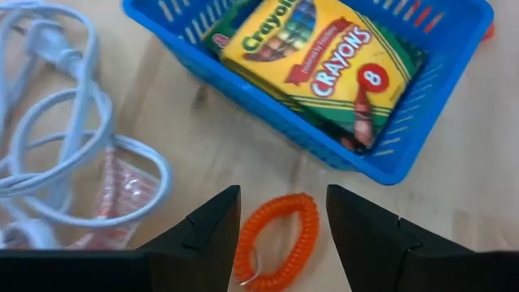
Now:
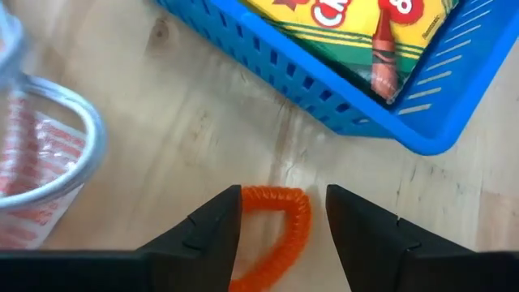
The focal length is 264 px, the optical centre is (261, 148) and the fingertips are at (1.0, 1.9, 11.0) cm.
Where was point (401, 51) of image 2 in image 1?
[375, 111]
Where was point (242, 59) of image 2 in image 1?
[261, 117]
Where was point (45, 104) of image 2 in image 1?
[126, 154]
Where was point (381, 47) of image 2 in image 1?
[360, 109]
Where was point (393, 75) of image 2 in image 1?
[370, 128]
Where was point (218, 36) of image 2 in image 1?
[244, 102]
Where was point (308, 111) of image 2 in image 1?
[312, 153]
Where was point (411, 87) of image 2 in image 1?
[384, 135]
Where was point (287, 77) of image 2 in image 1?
[295, 131]
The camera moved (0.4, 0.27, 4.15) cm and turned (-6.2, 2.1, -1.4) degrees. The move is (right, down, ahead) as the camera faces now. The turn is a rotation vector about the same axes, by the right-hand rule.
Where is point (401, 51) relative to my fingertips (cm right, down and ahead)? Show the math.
In image 1: (375, 111)
Lens distortion: small
Without the rotation = (375, 111) rotated by (6.2, -2.1, 1.4) degrees = (367, 85)
Parallax in x = 367 − 401 = -34 px
Pixels from centre = 367 − 261 = 106 px
Depth = (focal length × move right − pixels from centre × move ahead) ÷ parallax = (264 × 0.4 − 106 × 4.15) ÷ (-34) = (105.6 − 439.9) ÷ (-34) = -334.3 ÷ (-34) = 9.8 cm
Right of the camera = (x − centre x) × depth ÷ focal length = (401 − 261) × 9.8 ÷ 264 = 5.2 cm
Down from the camera = (y − centre y) × depth ÷ focal length = (51 − 148) × 9.8 ÷ 264 = -3.6 cm
From the fingertips = (right, down, depth) − fingertips = (5.2, -3.6, 9.8) − (1.0, 1.9, 11.0) = (4.2, -5.5, -1.2) cm
If I closed now, would that point be between the fingertips? no
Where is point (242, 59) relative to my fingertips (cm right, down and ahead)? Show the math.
In image 1: (261, 117)
Lens distortion: small
Without the rotation = (261, 117) rotated by (6.2, -2.1, 1.4) degrees = (252, 87)
Parallax in y = 87 − 59 = 28 px
Pixels from centre = 87 − 148 = -61 px
Depth = (focal length × move down − pixels from centre × move ahead) ÷ parallax = (264 × 0.27 − (-61) × 4.15) ÷ 28 = (71.28 − (-253.15)) ÷ 28 = 324.43 ÷ 28 = 11.6 cm
Right of the camera = (x − centre x) × depth ÷ focal length = (242 − 261) × 11.6 ÷ 264 = -0.8 cm
Down from the camera = (y − centre y) × depth ÷ focal length = (59 − 148) × 11.6 ÷ 264 = -3.9 cm
From the fingertips = (right, down, depth) − fingertips = (-0.8, -3.9, 11.6) − (1.0, 1.9, 11.0) = (-1.8, -5.8, 0.6) cm
If I closed now, would that point be between the fingertips? no
